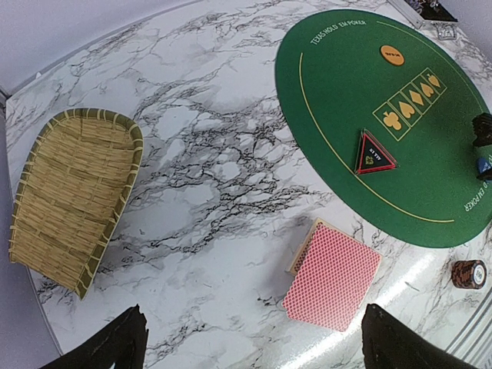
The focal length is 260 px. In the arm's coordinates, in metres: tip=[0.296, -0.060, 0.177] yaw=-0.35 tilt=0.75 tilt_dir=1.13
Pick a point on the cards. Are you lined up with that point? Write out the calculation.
Cards: pixel (332, 275)
Where the gripper would land if lowered straight down: (239, 292)
Offset right in the image ~ 0.088 m
Offset up in the image ~ 0.014 m
Image right, in the arm's axes = (cos(yaw), sin(yaw)) = (cos(-0.35), sin(-0.35)) = (0.939, -0.343)
Image up, in the arm's axes = (-sin(yaw), cos(yaw)) = (0.343, 0.939)
Move = offset right * image right + offset up * image up = 0.088 * (0.939, -0.343) + 0.014 * (0.343, 0.939) = (0.087, -0.017) m
Goal = tip + move = (0.296, -0.060) + (0.087, -0.017) = (0.383, -0.077) m
Distance to move = sqrt(0.087**2 + (-0.017)**2) = 0.089 m
Lined up (within 0.02 m)? 0.089 >= 0.02, so no
